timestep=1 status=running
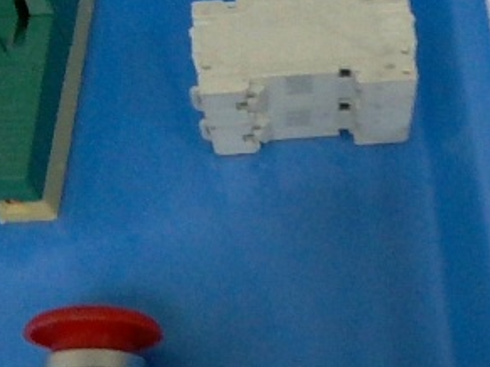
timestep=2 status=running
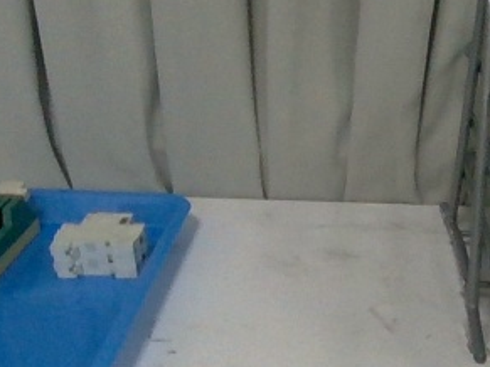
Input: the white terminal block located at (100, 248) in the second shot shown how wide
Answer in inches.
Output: about 3.4 in
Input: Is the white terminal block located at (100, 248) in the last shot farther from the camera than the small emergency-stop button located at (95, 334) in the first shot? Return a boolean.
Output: true
